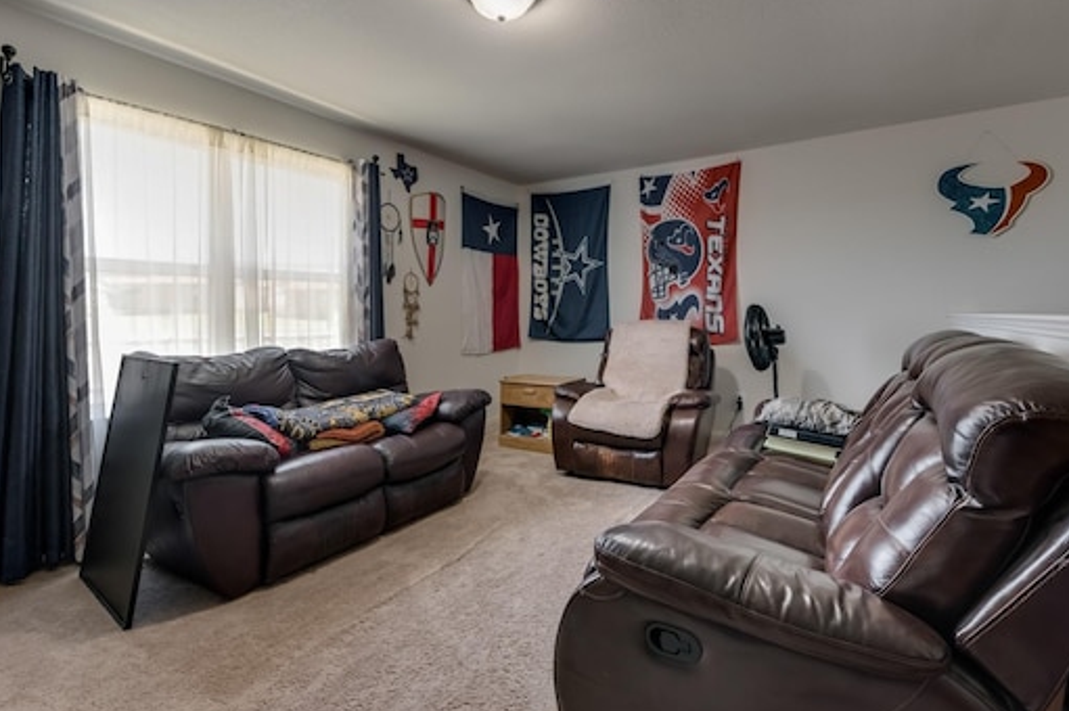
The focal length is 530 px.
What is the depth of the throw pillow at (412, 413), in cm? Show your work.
Edges: (384, 429), (442, 393)
Real size ≈ 35.9 cm
Size in pixels = √((442 - 384)² + (429 - 393)²) = 68 px
Distance = focal length · real size / size in pixels = 530 · 35.9 / 68 = 279.8 cm
